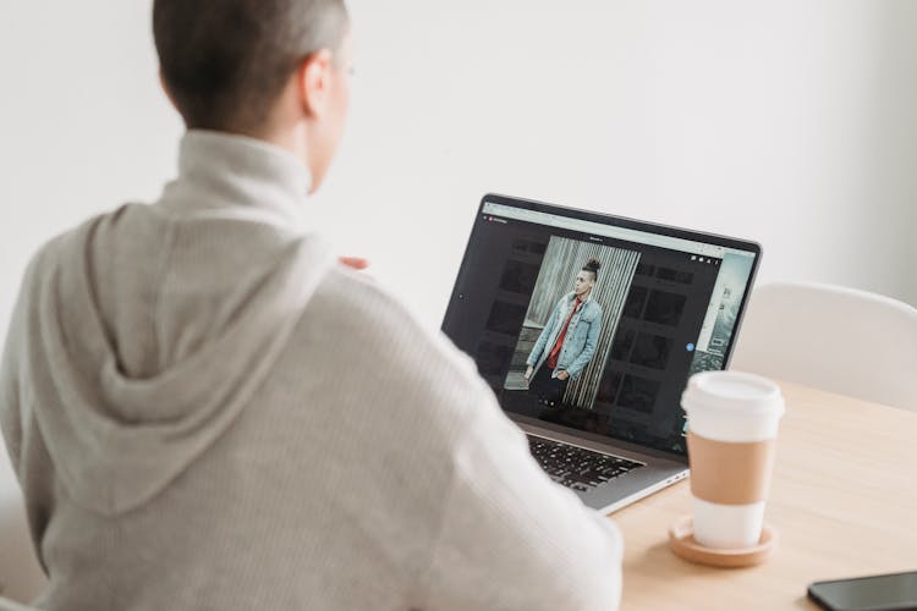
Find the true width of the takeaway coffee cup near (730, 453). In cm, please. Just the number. 7.4
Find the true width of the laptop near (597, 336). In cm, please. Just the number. 34.3
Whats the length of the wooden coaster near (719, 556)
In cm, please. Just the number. 9.3
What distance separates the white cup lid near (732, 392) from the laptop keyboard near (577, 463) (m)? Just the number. 0.285
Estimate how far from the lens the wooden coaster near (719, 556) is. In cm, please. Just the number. 168.0
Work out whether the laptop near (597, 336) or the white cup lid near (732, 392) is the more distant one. laptop
